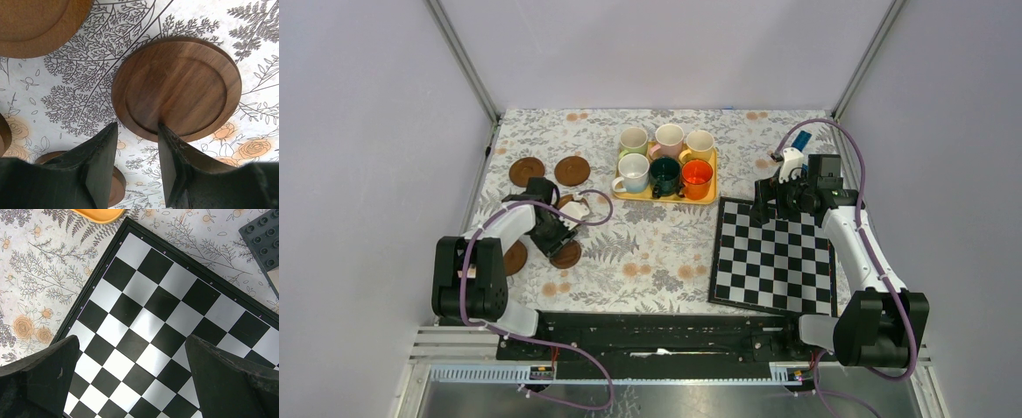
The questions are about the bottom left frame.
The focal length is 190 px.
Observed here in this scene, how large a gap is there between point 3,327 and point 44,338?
0.085m

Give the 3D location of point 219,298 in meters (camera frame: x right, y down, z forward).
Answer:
(0.100, -0.019, 0.240)

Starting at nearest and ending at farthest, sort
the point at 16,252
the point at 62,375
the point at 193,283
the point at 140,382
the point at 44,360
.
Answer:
the point at 44,360 → the point at 62,375 → the point at 193,283 → the point at 140,382 → the point at 16,252

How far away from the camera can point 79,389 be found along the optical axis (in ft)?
0.945

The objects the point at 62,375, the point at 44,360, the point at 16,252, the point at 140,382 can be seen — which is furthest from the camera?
the point at 16,252

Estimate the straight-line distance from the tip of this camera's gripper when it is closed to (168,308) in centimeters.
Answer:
11.5

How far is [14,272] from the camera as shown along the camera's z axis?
1.014 ft

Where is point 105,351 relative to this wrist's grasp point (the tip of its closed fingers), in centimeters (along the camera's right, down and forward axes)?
(-4.4, 3.6, 12.5)

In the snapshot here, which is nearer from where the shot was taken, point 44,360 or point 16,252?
point 44,360

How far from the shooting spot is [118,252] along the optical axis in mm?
256

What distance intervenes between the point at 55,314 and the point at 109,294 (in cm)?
10.8

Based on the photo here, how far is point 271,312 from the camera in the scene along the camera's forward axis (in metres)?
0.232

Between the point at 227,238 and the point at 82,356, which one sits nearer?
the point at 227,238

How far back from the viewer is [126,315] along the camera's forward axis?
26.2 centimetres

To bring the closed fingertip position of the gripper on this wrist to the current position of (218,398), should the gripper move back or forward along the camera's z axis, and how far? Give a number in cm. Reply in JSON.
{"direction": "back", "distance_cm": 5.4}

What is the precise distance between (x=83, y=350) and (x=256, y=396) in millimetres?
248

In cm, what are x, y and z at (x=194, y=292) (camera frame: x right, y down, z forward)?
(7.0, -2.6, 24.4)

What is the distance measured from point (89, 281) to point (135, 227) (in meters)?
0.097

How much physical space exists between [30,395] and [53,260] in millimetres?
264

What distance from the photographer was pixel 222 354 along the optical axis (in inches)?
3.95

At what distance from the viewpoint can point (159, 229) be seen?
0.263 m

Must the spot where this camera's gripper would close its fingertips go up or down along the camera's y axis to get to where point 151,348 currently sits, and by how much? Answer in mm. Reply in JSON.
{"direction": "down", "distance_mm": 28}

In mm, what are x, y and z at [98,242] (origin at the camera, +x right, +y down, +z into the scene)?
(-62, -106, 279)

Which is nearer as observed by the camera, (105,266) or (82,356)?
(105,266)

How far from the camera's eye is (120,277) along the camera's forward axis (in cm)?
25.8

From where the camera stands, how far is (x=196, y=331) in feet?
0.817

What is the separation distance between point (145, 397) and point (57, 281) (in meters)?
0.224
